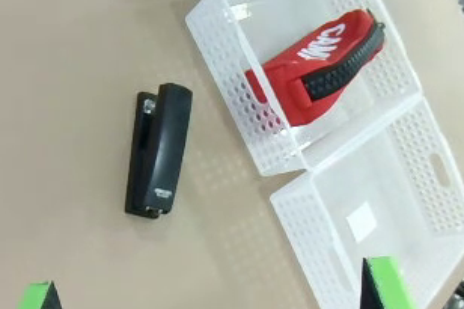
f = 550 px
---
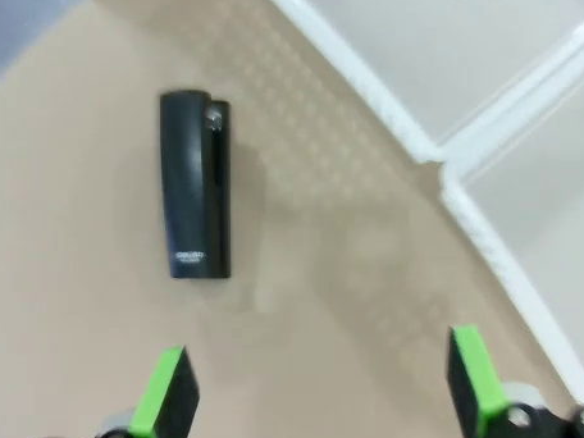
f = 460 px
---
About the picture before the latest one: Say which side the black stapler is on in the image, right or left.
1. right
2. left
2. left
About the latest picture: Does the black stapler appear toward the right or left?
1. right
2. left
2. left
